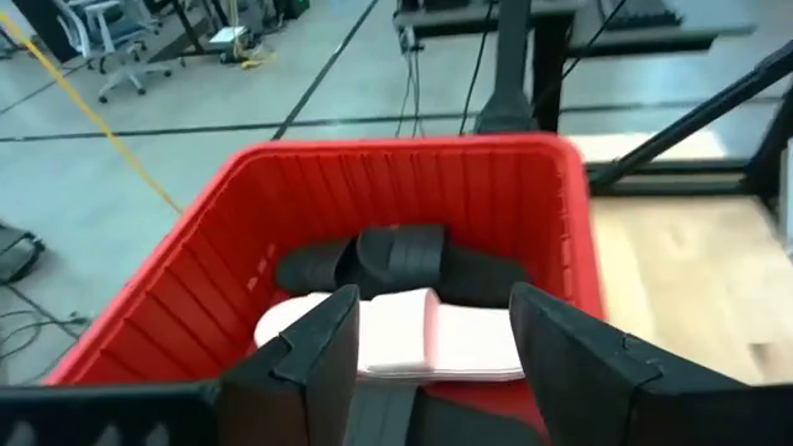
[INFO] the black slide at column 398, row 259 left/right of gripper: left
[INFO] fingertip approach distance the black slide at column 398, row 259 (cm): 37.5
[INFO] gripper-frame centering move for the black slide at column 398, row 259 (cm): 1.3 to the left / 16.0 down
